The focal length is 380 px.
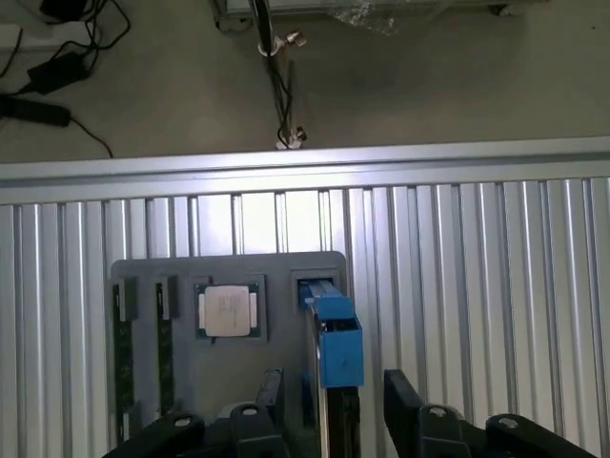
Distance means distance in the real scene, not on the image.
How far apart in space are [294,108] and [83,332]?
0.993 m

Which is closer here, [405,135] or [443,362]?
[443,362]

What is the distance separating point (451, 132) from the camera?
1.185 meters

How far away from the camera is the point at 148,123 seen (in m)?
1.191

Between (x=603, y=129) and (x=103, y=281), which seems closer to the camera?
(x=103, y=281)

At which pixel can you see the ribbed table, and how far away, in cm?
(477,247), 33.6 cm

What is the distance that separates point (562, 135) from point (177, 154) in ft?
4.049

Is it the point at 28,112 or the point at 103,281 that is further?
the point at 28,112

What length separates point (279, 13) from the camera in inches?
44.45

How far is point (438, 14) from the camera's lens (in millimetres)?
1212

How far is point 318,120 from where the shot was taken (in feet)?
3.868

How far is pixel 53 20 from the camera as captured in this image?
1156mm

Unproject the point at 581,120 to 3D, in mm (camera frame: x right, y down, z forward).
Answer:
(893, -362, 1193)

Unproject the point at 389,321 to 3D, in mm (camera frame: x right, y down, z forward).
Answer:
(75, 78, 332)

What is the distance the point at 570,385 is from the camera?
0.330 m

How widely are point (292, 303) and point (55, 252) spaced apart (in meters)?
0.218

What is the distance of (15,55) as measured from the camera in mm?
1192

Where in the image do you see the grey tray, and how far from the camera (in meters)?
[287, 267], 0.327 meters

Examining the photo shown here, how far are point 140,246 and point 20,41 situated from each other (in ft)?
4.242
